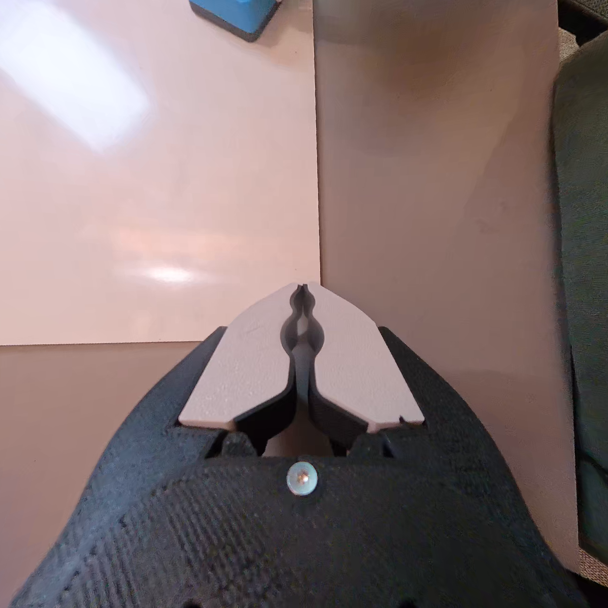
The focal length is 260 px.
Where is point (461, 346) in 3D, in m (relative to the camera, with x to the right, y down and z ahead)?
(0.089, 0.024, 0.145)

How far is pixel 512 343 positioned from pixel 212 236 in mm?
184

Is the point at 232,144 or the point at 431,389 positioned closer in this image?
the point at 431,389

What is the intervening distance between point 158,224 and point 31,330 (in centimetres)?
9.4

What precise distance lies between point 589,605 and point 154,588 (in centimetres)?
20.8

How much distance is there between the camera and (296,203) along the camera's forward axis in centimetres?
15.4

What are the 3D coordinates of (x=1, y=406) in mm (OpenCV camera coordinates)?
(-171, 58, 144)

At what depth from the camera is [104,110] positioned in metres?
0.160

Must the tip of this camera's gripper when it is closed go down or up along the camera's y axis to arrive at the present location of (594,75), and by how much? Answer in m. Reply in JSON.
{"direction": "up", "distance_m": 0.115}

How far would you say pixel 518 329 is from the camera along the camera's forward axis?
145 millimetres

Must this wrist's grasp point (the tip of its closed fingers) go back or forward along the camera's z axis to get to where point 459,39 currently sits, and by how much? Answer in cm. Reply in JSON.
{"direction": "forward", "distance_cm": 1.8}

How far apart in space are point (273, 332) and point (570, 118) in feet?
0.681

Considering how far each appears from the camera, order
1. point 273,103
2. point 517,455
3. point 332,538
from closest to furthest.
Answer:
1. point 332,538
2. point 517,455
3. point 273,103

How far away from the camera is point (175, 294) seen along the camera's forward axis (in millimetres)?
149

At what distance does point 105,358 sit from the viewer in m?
0.146

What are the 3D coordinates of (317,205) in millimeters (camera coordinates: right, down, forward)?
(8, -60, 154)

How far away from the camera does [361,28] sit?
0.540ft

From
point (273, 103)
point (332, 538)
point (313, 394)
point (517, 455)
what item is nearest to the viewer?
point (332, 538)

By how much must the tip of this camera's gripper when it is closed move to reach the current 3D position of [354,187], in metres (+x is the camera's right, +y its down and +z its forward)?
(0.031, -0.062, 0.010)

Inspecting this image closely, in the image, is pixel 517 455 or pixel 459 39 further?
pixel 459 39

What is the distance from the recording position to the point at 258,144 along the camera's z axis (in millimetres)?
157

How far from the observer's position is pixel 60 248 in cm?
15.2

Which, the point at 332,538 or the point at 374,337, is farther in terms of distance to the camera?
the point at 374,337

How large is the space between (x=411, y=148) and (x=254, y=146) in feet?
0.315

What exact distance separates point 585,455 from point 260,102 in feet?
0.903

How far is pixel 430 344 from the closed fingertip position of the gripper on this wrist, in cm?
7.9

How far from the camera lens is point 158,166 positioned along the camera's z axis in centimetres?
15.6
